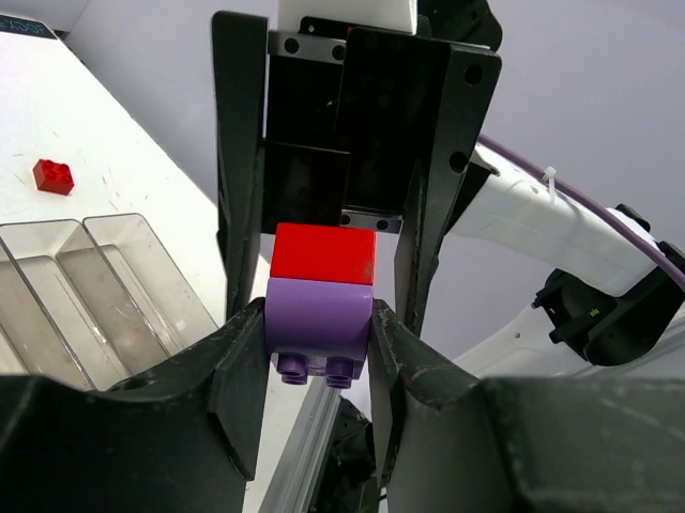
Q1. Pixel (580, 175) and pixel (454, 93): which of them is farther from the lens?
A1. Pixel (580, 175).

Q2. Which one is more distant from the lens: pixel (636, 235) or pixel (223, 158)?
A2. Pixel (636, 235).

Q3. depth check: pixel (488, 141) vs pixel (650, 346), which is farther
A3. Pixel (650, 346).

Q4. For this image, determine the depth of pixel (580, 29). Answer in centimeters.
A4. Roughly 56.5 cm.

